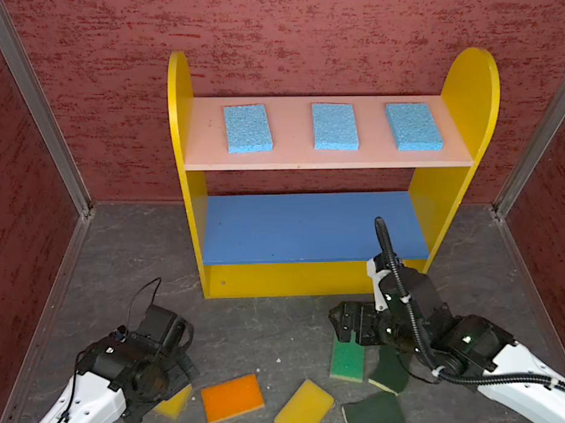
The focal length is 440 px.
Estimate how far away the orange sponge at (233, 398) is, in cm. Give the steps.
Real size ≈ 12.3 cm
Endpoints: (203, 407), (263, 390)
Size in the image = √((263 - 203)² + (407 - 390)²) = 62 px
Depth = focal length × real size / size in the image = 440 × 12.3 / 62 = 87.3 cm
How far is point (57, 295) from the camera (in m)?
1.10
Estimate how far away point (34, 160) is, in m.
1.03
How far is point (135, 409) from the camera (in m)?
0.70
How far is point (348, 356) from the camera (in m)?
0.93
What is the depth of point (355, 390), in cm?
90.7
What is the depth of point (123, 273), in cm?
109.4
